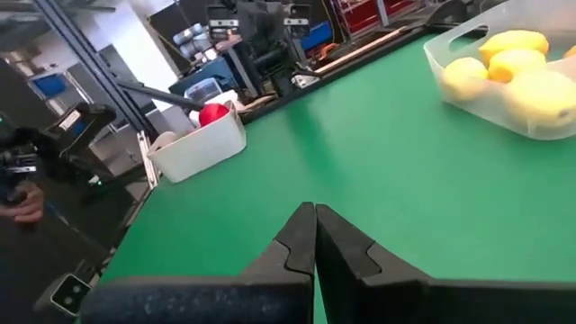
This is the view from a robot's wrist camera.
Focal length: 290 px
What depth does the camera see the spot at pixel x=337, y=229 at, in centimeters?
8.2
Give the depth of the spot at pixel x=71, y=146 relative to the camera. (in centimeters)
76.1
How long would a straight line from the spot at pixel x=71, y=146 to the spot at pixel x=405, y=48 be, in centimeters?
87.4
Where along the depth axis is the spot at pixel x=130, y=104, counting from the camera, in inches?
27.0
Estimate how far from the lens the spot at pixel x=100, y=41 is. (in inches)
155.6
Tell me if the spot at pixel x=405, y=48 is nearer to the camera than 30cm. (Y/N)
N.
